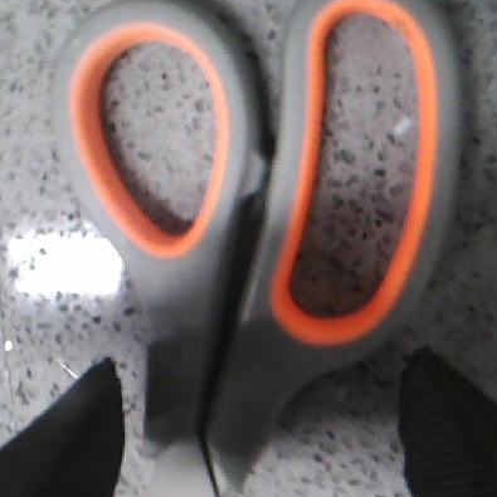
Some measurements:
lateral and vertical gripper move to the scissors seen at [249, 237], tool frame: 4 millimeters to the left and 29 millimeters up.
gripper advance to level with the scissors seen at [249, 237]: 15 millimeters.
